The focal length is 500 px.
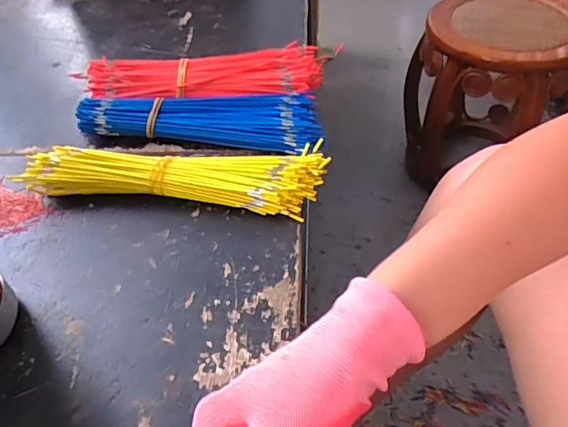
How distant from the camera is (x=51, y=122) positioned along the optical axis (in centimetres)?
53.2

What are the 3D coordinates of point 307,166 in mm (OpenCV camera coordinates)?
(21, -41, 437)

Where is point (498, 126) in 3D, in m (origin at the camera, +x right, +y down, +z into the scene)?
(0.551, -0.224, 1.272)

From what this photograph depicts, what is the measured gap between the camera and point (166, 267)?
0.39m

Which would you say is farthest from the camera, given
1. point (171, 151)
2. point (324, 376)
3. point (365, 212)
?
point (365, 212)

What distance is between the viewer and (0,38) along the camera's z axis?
2.272 ft

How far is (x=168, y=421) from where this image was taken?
312 millimetres

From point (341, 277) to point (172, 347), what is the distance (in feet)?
2.36

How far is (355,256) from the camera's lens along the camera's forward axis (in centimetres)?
108.5

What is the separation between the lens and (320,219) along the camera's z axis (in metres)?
1.14

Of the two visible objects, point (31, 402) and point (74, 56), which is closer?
point (31, 402)

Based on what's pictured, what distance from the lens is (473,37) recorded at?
3.007ft

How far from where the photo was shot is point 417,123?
1.18 metres

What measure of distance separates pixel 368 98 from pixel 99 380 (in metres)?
1.29

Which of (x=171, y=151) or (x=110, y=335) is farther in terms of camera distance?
(x=171, y=151)

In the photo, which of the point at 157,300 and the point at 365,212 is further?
the point at 365,212

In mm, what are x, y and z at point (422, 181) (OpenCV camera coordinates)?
(326, -75, 1169)

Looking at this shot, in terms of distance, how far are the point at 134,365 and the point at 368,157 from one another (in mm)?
1025

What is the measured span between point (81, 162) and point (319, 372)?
12.43 inches

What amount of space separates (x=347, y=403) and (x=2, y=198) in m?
0.38

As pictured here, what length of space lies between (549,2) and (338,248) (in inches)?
26.07

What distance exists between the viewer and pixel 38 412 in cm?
32.3

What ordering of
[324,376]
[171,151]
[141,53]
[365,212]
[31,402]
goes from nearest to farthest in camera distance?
1. [324,376]
2. [31,402]
3. [171,151]
4. [141,53]
5. [365,212]
